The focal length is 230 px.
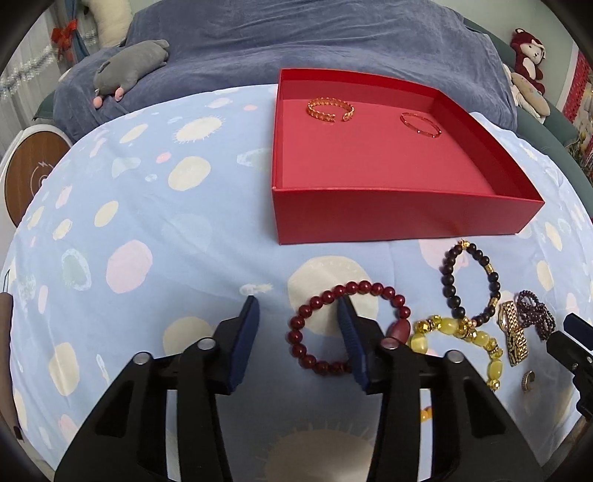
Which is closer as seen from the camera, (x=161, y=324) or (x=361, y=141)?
(x=161, y=324)

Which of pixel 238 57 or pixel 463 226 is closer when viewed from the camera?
pixel 463 226

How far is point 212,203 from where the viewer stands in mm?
167

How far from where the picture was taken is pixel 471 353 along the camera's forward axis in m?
0.101

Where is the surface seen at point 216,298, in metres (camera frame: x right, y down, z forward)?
(-0.048, 0.034, 0.126)

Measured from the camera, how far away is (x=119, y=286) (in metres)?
0.127

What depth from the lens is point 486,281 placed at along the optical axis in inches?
5.04

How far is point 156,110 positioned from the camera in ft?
0.989

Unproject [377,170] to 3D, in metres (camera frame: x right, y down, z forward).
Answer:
(0.072, -0.063, 0.188)

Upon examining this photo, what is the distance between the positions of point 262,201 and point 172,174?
0.103m

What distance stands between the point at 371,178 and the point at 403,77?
77.0 cm

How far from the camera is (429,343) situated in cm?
10.9

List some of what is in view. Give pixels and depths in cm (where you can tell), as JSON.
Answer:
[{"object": "dark red bead bracelet", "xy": [318, 304]}, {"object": "red box", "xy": [388, 214], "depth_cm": 12.3}, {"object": "thin red-gold bangle", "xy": [420, 124]}, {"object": "gold chain bangle", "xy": [329, 109]}, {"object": "grey plush toy", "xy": [129, 70]}]

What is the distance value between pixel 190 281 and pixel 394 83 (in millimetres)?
342

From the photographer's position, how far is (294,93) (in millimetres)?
264

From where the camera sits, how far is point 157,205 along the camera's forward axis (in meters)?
0.168

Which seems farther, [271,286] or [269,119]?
[269,119]

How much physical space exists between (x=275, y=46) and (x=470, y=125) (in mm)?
910
